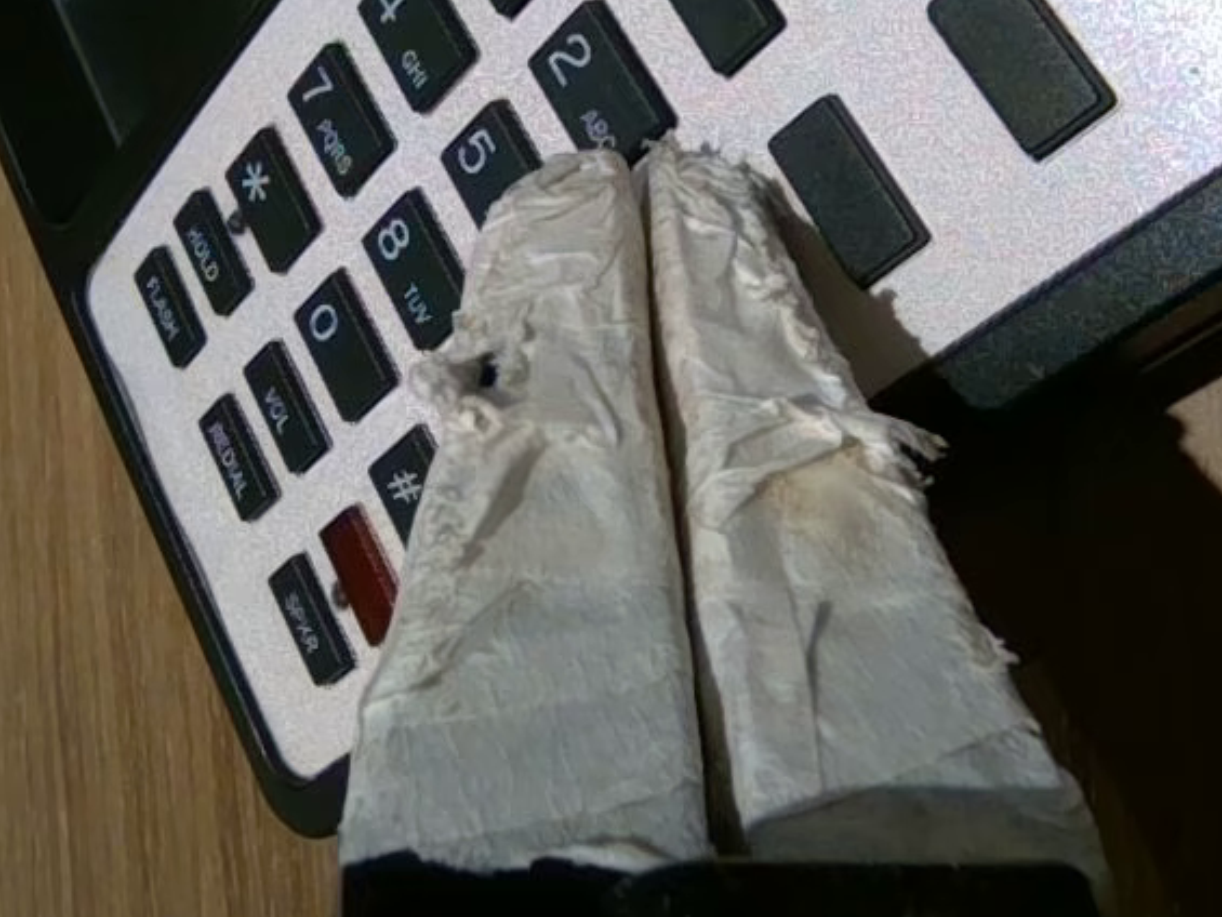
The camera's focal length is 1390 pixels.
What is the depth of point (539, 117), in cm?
14.3
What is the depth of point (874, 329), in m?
0.118
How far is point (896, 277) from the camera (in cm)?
11.7
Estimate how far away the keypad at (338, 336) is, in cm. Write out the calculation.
True span ≈ 1.6 cm
Edge pixels: (316, 290), (373, 407)
Span in pixels = √((373 − 316)² + (407 − 290)²) = 130 px
Distance = focal length × true span ÷ span in pixels = 1390 × 1.6 ÷ 130 = 17.1 cm
